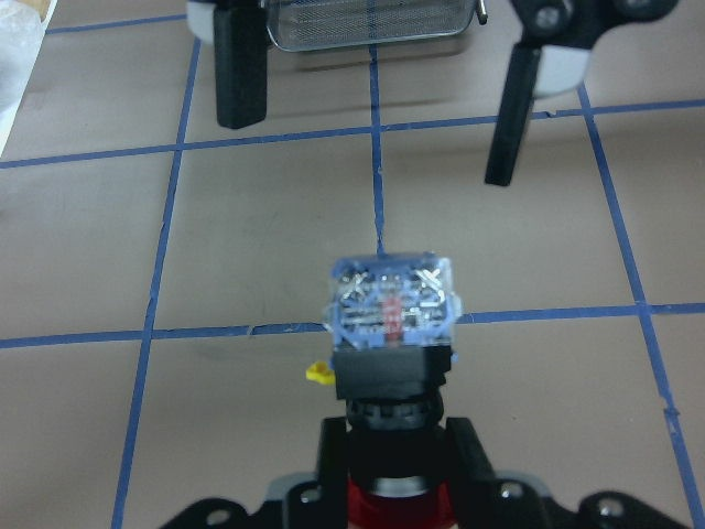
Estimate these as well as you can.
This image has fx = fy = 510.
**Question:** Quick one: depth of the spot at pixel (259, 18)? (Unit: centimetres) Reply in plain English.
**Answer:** Relative to the camera, the spot at pixel (259, 18) sits at a depth of 17.2 centimetres.

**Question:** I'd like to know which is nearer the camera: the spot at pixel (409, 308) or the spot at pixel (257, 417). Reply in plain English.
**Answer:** The nearer to the camera, of the spot at pixel (409, 308) and the spot at pixel (257, 417), is the spot at pixel (409, 308).

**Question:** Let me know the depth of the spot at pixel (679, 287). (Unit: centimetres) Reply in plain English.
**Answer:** The distance from the camera to the spot at pixel (679, 287) is 47.4 centimetres.

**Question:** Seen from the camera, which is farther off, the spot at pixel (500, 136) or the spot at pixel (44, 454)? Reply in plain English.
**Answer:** Of the spot at pixel (500, 136) and the spot at pixel (44, 454), the one farther from the camera is the spot at pixel (44, 454).

